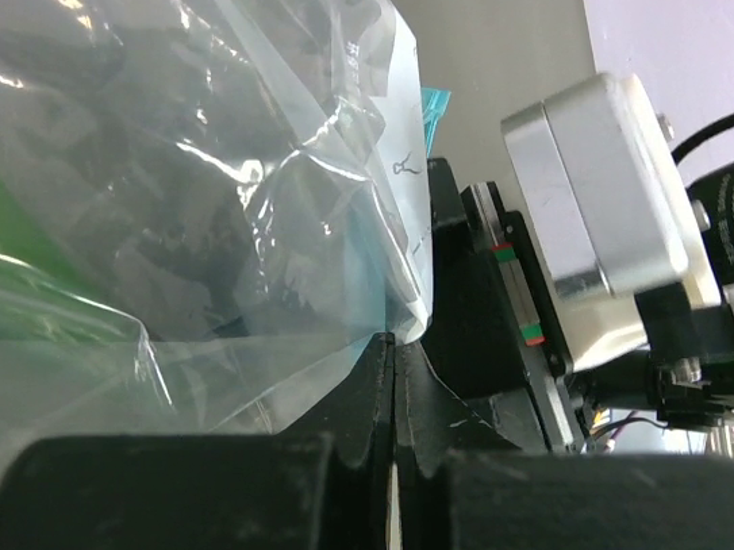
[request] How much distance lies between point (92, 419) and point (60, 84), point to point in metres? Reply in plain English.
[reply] 0.122 m
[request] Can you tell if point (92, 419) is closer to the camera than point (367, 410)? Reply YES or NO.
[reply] NO
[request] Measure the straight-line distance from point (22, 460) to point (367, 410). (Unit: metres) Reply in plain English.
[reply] About 0.062 m, straight-line.
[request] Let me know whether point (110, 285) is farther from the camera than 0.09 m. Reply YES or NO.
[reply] YES
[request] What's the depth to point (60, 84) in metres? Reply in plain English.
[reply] About 0.195 m.
